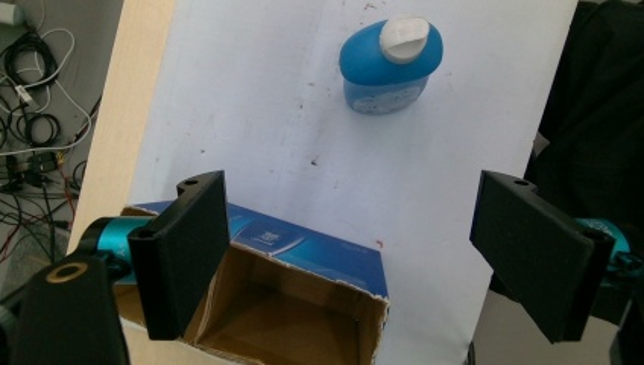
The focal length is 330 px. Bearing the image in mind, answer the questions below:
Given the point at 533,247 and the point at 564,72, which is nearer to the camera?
the point at 533,247

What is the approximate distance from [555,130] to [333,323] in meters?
0.40

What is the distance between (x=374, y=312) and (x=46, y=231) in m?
1.44

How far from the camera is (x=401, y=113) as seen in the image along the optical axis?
422 mm

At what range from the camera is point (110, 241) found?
73 mm

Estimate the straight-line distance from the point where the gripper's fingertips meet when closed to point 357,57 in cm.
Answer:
19.0

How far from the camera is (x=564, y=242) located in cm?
7.2

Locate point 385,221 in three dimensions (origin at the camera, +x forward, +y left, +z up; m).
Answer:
(0.429, -0.082, -0.050)

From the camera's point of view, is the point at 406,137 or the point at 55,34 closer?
the point at 406,137

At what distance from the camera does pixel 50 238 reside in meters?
1.24

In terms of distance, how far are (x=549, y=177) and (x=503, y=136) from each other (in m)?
0.10

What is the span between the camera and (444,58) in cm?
41.4

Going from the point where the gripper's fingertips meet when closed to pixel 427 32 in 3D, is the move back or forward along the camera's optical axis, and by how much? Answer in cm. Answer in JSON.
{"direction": "forward", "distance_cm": 11.2}

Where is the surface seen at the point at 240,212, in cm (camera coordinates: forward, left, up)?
(41.7, 10.3, -3.8)

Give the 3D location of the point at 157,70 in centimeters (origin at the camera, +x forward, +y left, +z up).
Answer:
(46.6, 23.4, 15.9)

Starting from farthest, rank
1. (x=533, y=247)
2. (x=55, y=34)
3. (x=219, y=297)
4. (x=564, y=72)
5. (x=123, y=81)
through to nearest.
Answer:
1. (x=55, y=34)
2. (x=123, y=81)
3. (x=564, y=72)
4. (x=219, y=297)
5. (x=533, y=247)

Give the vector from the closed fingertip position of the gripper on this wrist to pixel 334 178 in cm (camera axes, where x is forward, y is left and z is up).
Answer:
(32.1, -0.7, 1.2)

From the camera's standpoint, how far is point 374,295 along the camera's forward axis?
268 millimetres

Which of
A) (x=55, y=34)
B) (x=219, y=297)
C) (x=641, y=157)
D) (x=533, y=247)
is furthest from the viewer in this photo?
(x=55, y=34)

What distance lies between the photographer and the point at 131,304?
314 millimetres

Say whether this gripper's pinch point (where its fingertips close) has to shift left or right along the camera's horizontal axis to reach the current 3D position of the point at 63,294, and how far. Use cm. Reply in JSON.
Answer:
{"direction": "left", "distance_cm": 5.3}

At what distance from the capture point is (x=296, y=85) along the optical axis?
436 millimetres

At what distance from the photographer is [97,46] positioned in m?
1.18

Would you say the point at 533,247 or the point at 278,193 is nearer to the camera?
the point at 533,247

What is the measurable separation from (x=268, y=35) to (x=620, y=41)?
0.44 m

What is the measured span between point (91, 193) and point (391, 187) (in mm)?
444
